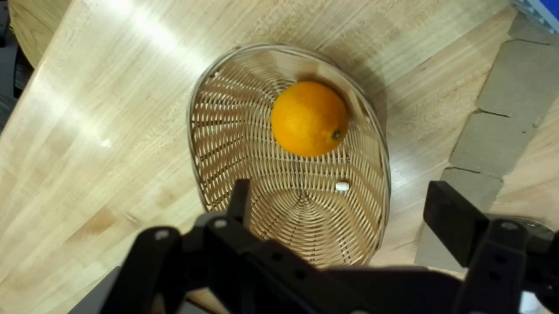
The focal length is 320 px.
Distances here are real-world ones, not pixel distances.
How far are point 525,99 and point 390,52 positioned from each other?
99 millimetres

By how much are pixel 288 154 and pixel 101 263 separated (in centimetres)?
38.8

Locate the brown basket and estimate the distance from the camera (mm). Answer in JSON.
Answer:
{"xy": [301, 231], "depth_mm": 320}

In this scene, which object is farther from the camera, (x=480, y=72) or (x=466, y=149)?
(x=466, y=149)

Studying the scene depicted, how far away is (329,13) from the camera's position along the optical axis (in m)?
0.239

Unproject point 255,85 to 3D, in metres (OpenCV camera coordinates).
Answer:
(-0.020, -0.060, 0.266)

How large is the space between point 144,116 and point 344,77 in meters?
0.224

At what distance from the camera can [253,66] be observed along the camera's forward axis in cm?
24.3

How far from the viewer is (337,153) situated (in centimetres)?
28.7

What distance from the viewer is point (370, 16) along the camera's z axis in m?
0.233

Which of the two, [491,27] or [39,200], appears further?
[39,200]

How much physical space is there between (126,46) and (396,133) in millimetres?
257

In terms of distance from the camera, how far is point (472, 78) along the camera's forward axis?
23.2cm

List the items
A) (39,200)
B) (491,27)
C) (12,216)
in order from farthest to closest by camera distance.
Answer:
(12,216) > (39,200) > (491,27)

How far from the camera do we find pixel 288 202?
32.3cm

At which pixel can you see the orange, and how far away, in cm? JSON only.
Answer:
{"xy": [309, 118], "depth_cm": 21.6}

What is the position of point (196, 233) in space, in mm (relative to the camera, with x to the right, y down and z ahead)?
(-30, 28, 115)

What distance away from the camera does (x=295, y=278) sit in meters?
0.081

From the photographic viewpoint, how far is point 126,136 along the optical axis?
35.5 centimetres
